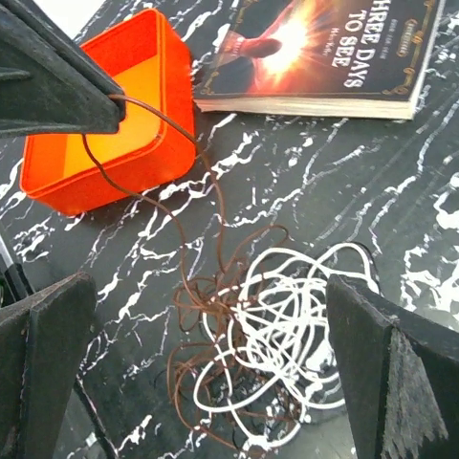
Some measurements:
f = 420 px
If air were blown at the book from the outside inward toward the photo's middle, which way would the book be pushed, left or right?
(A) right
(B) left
B
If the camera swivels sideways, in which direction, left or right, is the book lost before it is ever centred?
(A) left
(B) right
A
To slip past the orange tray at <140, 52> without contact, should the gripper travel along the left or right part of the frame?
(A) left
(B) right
B
